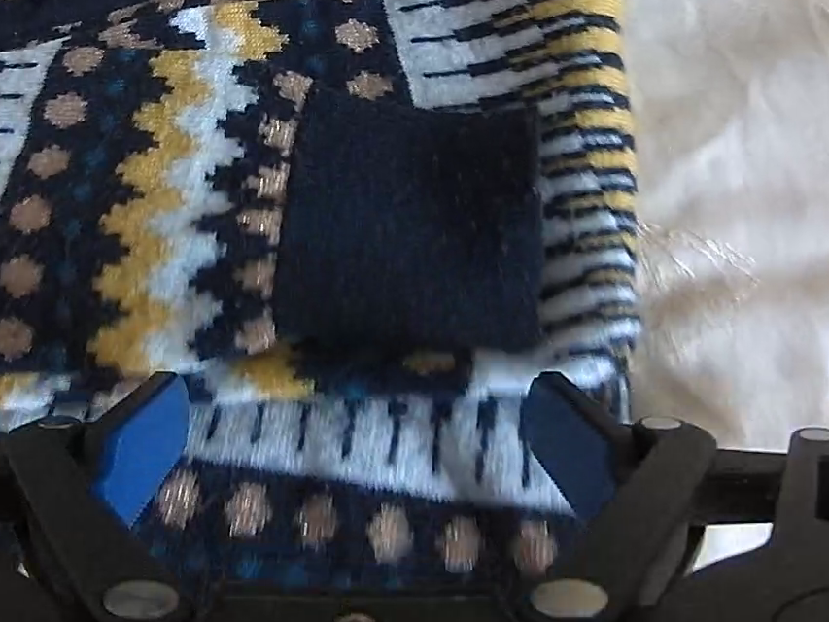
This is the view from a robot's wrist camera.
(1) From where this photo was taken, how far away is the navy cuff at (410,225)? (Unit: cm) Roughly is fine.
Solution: The camera is 19 cm from the navy cuff at (410,225).
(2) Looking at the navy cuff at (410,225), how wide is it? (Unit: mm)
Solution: Just about 66 mm.
